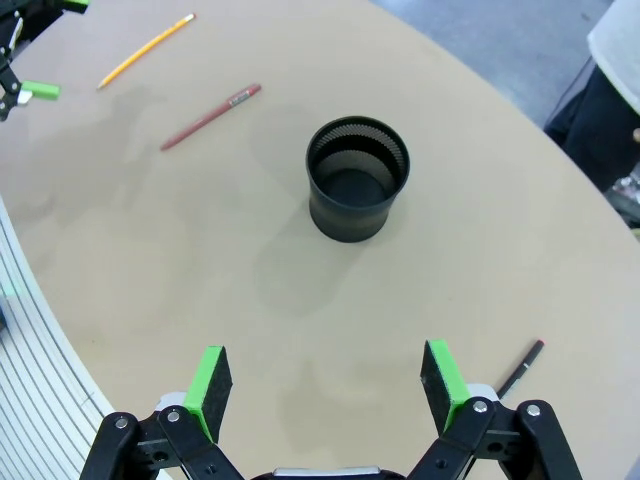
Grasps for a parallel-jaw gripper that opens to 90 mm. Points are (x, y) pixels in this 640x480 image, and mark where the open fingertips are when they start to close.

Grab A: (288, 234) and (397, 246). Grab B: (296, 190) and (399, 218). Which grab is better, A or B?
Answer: B

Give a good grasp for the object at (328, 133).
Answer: [[307, 195], [393, 212]]

